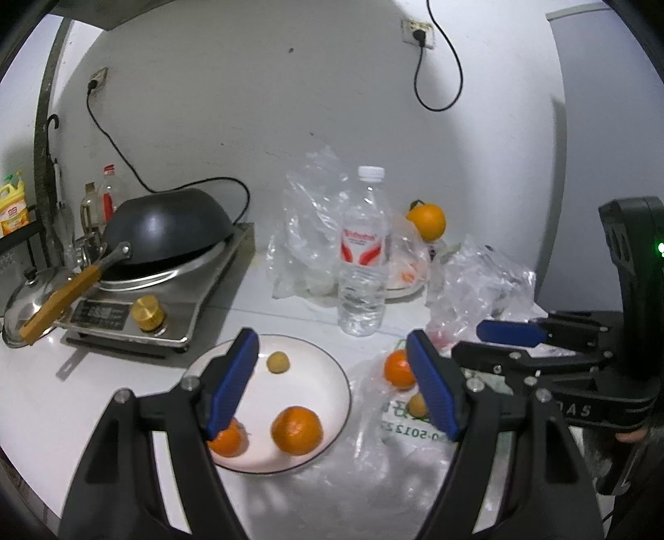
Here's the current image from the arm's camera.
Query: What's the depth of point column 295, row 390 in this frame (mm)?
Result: 252 mm
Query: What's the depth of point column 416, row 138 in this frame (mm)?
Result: 561 mm
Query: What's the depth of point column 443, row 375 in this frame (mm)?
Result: 78 mm
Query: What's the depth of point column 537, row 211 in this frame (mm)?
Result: 643 mm
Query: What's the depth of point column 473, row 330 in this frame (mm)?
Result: 272 mm
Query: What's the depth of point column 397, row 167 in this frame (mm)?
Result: 590 mm
